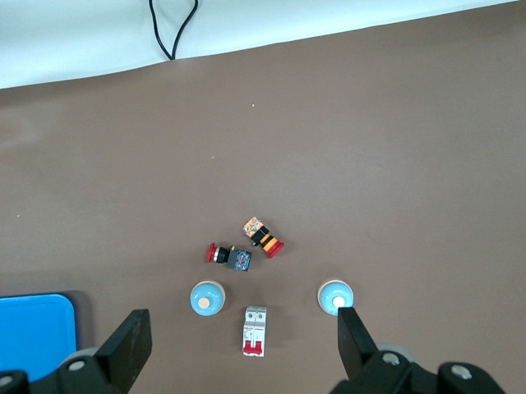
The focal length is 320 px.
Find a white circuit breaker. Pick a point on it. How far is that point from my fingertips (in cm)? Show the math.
Where the fingertips would meet: pixel (244, 313), depth: about 16.4 cm
White circuit breaker: pixel (256, 313), depth: about 55.7 cm
Forward = object depth - fingertip depth = 55.7 - 16.4 = 39.3 cm
Right of the fingertips: about -0.3 cm
Down from the fingertips: about 14.4 cm
Straight-line distance = sqrt(forward^2 + right^2 + down^2) = sqrt(39.3^2 + (-0.3)^2 + 14.4^2) = 41.9 cm
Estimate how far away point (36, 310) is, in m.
0.61
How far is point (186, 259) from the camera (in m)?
0.61
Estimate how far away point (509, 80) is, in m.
0.59
